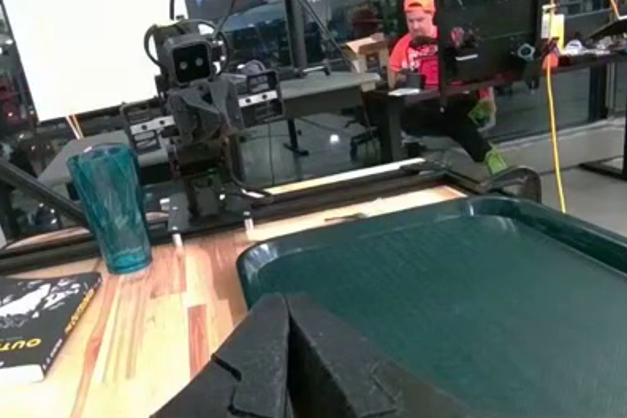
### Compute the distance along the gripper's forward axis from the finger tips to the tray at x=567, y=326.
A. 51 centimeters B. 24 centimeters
B

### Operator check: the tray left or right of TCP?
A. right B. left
A

